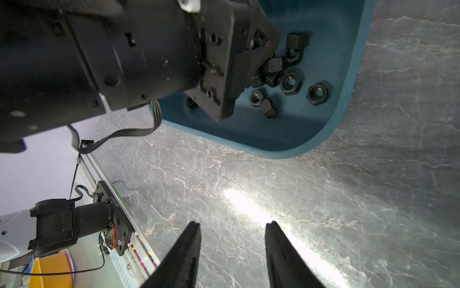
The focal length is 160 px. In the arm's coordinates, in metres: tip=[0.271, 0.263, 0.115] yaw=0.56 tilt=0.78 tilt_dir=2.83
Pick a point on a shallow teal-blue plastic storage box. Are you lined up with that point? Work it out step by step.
Shallow teal-blue plastic storage box: pixel (336, 21)
Spot straight below the gripper: (280, 198)
Gap right in the image ~ 0.061 m
Gap up in the image ~ 0.165 m
Image right, in the arm's axes = (cos(yaw), sin(yaw)) = (cos(0.56), sin(0.56)) = (0.847, 0.531)
Image up, in the arm's axes = (-sin(yaw), cos(yaw)) = (-0.531, 0.847)
Move = gap right * image right + gap up * image up = 0.061 * (0.847, 0.531) + 0.165 * (-0.531, 0.847) = (-0.036, 0.172) m
Goal = tip + move = (0.271, 0.263) + (-0.036, 0.172) = (0.235, 0.435) m
Distance to move = sqrt((-0.036)**2 + 0.172**2) = 0.176 m
Lined up (within 0.02 m)? 0.176 >= 0.02, so no
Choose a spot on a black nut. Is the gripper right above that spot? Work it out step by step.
Black nut: pixel (291, 82)
Spot straight below the gripper: (280, 198)
Gap right in the image ~ 0.016 m
Gap up in the image ~ 0.121 m
Image right, in the arm's axes = (cos(yaw), sin(yaw)) = (cos(0.56), sin(0.56)) = (0.847, 0.531)
Image up, in the arm's axes = (-sin(yaw), cos(yaw)) = (-0.531, 0.847)
Move = gap right * image right + gap up * image up = 0.016 * (0.847, 0.531) + 0.121 * (-0.531, 0.847) = (-0.051, 0.111) m
Goal = tip + move = (0.271, 0.263) + (-0.051, 0.111) = (0.220, 0.374) m
Distance to move = sqrt((-0.051)**2 + 0.111**2) = 0.122 m
Lined up (within 0.02 m)? 0.122 >= 0.02, so no
